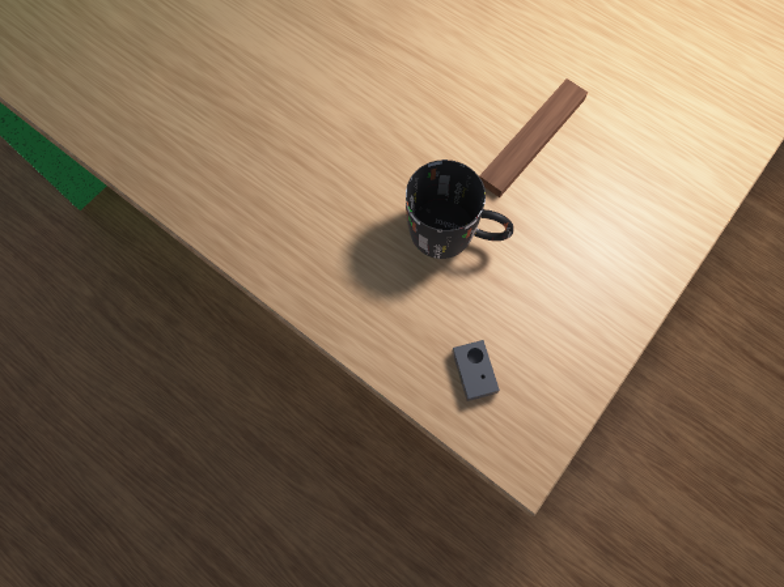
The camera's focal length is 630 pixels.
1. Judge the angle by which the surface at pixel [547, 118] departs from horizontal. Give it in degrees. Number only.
0
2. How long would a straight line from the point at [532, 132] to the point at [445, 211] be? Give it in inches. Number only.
6
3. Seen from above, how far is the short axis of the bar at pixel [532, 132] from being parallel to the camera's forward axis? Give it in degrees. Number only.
50
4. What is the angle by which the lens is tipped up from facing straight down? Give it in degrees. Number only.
20
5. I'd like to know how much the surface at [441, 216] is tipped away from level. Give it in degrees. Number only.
0
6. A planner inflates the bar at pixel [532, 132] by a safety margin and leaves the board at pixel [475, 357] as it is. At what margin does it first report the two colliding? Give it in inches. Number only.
8
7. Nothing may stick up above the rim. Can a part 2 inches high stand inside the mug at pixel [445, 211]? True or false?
True.
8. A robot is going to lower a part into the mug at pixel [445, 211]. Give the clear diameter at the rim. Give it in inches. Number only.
3
